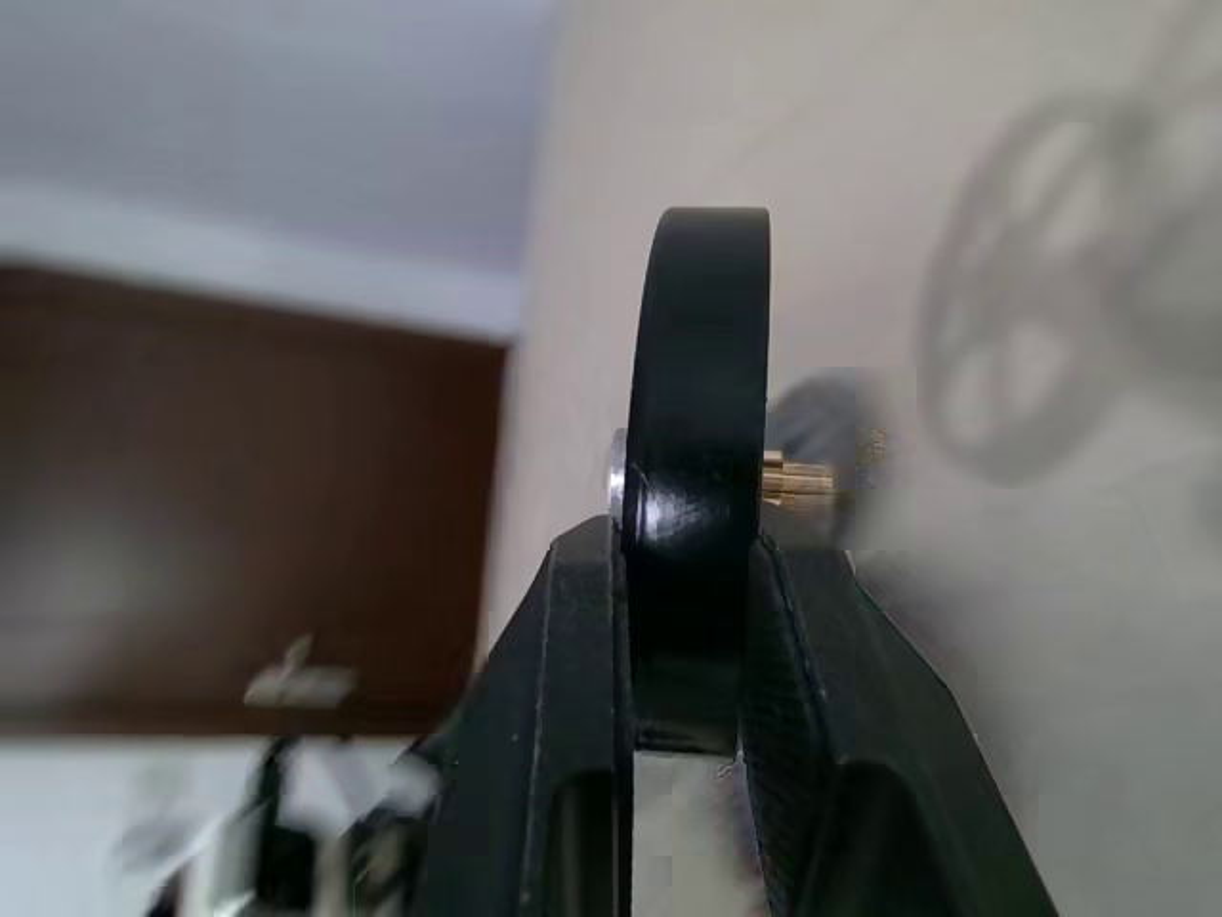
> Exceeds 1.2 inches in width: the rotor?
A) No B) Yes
A
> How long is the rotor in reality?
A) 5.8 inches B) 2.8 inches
B
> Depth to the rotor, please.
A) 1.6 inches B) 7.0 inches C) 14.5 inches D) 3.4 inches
D
